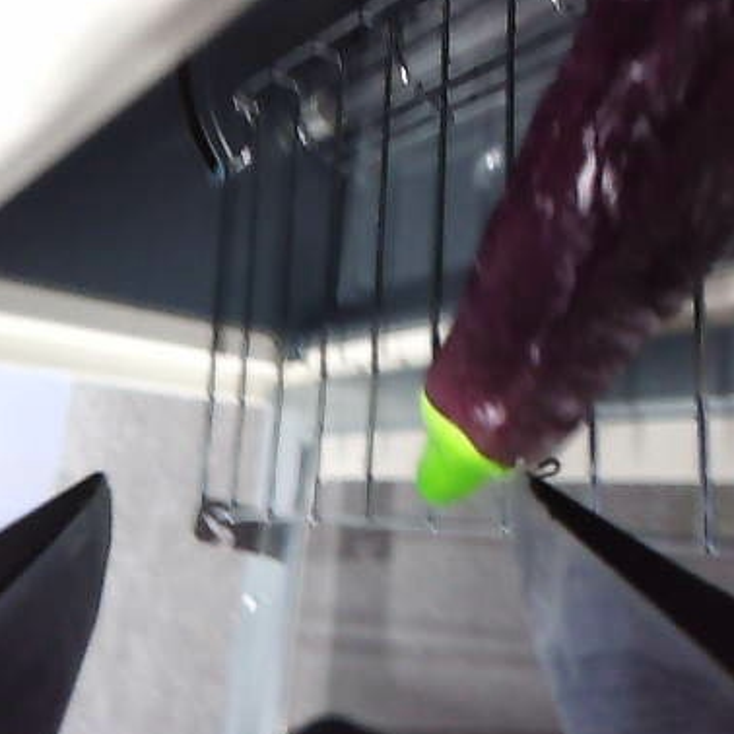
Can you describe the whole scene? A dark purple, glossy eggplant with a bright green end hangs down from the upper right, near a rack of thin dark metal wires. Two dark, pointed gripper jaws reach in from the left and right edges. Behind the wires are dark panels, pale edges and a blurry greyish area.
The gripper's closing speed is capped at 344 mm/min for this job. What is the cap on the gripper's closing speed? 344 mm/min
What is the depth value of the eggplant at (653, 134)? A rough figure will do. 138 mm
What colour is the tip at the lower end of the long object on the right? The tip is bright lime green.
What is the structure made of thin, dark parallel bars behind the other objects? A wire rack
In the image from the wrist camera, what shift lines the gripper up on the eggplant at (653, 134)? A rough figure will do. Right by 53 mm, up by 50 mm
